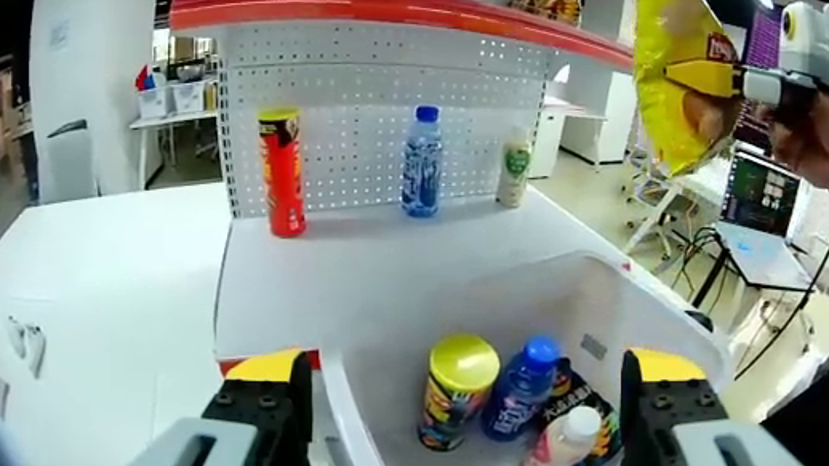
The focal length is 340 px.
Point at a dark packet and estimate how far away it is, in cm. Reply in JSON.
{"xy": [573, 399], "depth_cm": 42.0}
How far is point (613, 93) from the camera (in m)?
4.024
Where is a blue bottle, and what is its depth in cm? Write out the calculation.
Location: (423, 164)
Edge pixels: (418, 217), (426, 107)
Span in the image = √((426 - 418)² + (217 - 107)²) = 110 px
Physical span ≈ 20.7 cm
Depth = focal length · physical span / span in the image = 340 · 20.7 / 110 = 64.0 cm
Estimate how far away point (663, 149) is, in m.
0.226
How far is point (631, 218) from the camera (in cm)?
295.9
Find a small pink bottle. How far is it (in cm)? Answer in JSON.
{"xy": [560, 442], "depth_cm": 27.9}
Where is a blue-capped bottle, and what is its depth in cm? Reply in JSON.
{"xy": [524, 389], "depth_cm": 33.1}
